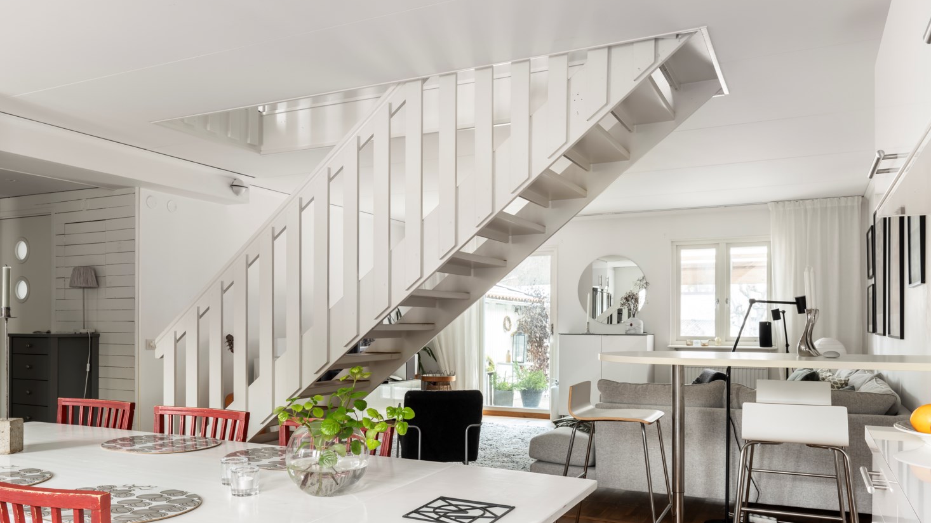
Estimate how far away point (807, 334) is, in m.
2.93
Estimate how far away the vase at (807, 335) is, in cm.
298.0
